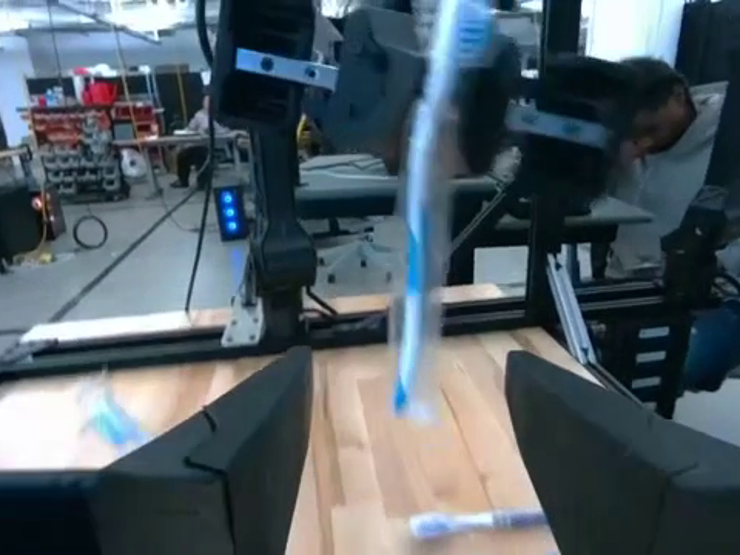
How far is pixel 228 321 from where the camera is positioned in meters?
0.717

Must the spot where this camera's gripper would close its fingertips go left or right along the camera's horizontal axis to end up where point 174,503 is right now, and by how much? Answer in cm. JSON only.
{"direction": "left", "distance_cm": 2.8}

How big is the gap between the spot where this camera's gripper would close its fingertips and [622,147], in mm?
211

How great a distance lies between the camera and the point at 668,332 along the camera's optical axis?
2.480 ft

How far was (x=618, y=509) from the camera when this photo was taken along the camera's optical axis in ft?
0.221

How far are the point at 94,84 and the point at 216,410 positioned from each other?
16.975 ft

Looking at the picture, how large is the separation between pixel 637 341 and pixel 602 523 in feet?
2.547

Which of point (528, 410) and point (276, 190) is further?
point (276, 190)

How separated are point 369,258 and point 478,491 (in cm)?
281.8

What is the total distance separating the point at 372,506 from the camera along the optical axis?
0.427 m

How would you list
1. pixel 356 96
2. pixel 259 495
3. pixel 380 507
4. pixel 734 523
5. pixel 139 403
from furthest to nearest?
pixel 139 403 > pixel 380 507 > pixel 356 96 > pixel 259 495 > pixel 734 523

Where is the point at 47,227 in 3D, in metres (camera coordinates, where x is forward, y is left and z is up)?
(4.095, 2.686, 0.416)

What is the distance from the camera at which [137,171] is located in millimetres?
4728

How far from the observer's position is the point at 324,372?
64.5 centimetres

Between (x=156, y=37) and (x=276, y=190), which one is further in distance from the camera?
(x=156, y=37)

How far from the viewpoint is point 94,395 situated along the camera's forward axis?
58.5 cm

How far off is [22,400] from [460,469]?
20.01 inches

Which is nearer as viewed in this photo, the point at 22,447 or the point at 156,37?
the point at 22,447

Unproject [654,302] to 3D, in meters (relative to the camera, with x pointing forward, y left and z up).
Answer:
(0.744, -0.424, -0.038)

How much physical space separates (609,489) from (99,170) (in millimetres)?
5223

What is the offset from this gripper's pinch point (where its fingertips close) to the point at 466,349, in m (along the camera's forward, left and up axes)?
(0.586, -0.125, -0.080)

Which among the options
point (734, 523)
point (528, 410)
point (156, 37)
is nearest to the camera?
point (734, 523)

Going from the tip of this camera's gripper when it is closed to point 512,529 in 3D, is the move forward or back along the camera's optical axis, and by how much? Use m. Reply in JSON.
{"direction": "forward", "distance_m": 0.289}

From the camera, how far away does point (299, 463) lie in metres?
0.094

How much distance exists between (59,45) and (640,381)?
5136mm

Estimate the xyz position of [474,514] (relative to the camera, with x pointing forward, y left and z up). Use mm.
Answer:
(415, -87, -198)

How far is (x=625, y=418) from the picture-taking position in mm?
72
